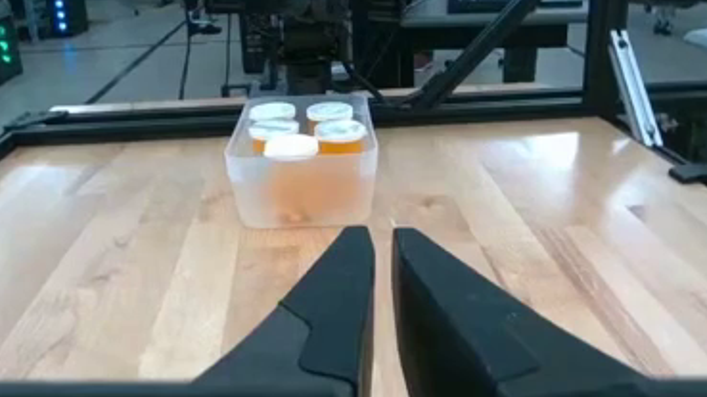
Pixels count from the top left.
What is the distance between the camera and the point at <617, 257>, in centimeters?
Roughly 46.4 centimeters.

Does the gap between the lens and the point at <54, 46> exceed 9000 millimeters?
No.

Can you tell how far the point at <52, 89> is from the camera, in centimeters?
Roughly 392.7 centimeters.

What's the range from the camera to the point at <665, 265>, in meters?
Roughly 0.454 meters.

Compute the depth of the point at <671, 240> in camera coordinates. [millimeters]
Roughly 485 millimeters.

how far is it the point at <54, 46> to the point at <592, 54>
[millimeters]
Roughly 5219 millimeters.

